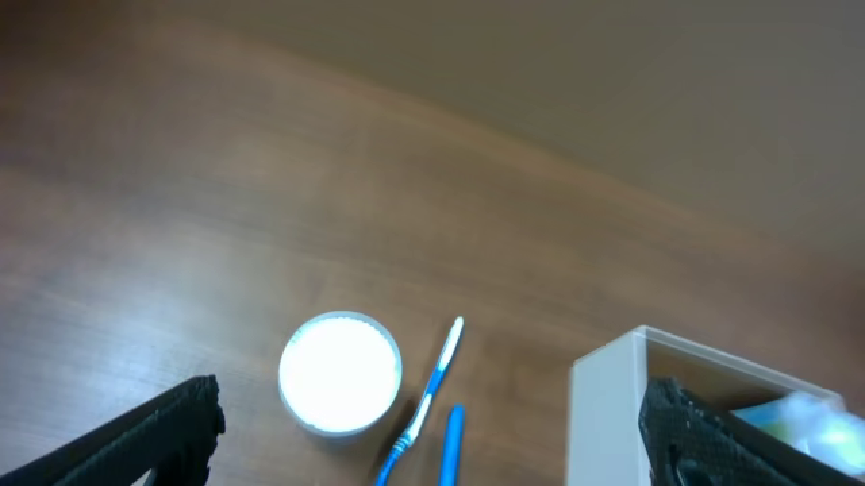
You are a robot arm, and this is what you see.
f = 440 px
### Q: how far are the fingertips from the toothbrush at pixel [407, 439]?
278 millimetres

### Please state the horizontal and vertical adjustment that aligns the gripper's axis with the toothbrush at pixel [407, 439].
21 millimetres to the left, 218 millimetres down

